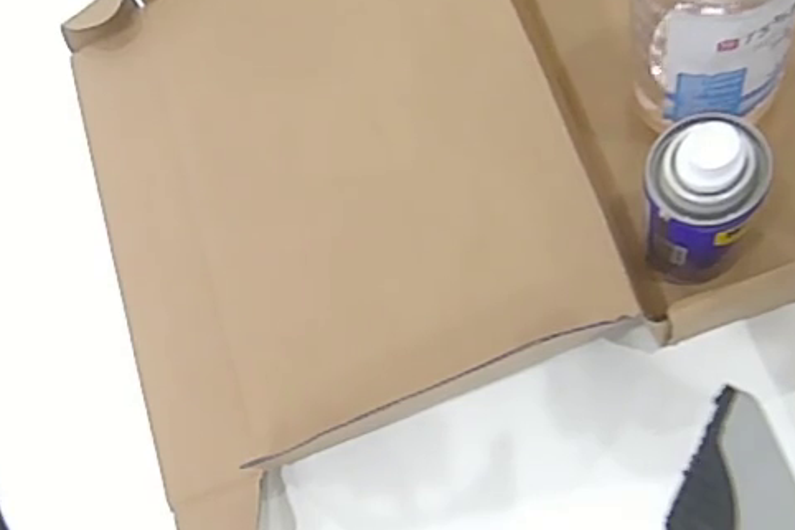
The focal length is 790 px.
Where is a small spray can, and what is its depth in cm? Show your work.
Pixel: (708, 174)
Endpoints: (645, 198), (764, 198)
Span in the image = 764 − 645 = 119 px
Actual span ≈ 4.1 cm
Depth = focal length × actual span ÷ span in the image = 790 × 4.1 ÷ 119 = 27.2 cm
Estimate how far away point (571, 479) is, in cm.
38.2
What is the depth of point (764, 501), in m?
0.100
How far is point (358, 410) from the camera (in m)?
0.387
